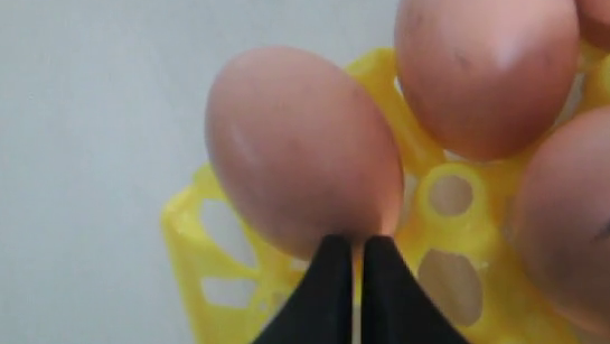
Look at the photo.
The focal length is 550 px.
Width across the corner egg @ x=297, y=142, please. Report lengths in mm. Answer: 39 millimeters
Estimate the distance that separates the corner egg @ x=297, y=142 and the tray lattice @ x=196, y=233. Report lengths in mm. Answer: 64 millimeters
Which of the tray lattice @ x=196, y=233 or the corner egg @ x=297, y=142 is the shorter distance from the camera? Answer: The corner egg
